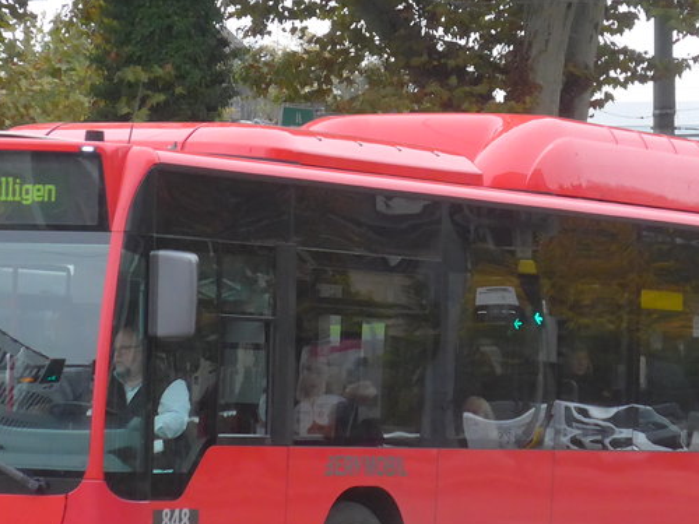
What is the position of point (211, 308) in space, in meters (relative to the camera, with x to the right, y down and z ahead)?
(-0.75, 0.25, 13.03)

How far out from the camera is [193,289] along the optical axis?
1242 centimetres

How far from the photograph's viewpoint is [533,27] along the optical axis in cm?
3208

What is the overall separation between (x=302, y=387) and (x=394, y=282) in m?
1.15

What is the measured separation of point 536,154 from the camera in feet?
53.0

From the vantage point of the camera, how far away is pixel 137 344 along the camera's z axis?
489 inches

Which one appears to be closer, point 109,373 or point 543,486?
point 109,373

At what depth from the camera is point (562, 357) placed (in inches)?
623

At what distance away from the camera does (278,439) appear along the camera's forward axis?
43.9 feet

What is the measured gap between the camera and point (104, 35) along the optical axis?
1248 inches

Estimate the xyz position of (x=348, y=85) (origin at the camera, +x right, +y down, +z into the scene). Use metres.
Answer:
(-0.01, -2.68, 36.43)

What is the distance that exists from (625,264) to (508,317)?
5.28 feet

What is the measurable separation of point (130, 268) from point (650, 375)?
5.40 meters

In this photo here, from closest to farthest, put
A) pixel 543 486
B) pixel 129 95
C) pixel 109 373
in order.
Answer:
1. pixel 109 373
2. pixel 543 486
3. pixel 129 95

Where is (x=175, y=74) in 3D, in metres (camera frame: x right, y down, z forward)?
(-2.26, -2.43, 31.09)

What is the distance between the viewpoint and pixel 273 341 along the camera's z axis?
1344 centimetres

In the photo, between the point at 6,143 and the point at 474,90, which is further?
the point at 474,90

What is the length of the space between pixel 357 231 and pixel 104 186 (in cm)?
208

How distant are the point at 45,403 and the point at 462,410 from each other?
3397 mm

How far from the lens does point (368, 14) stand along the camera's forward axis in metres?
33.6

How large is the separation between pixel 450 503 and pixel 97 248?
3.31 meters

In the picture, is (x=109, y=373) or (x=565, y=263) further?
(x=565, y=263)

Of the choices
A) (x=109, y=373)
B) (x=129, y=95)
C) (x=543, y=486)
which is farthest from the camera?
(x=129, y=95)
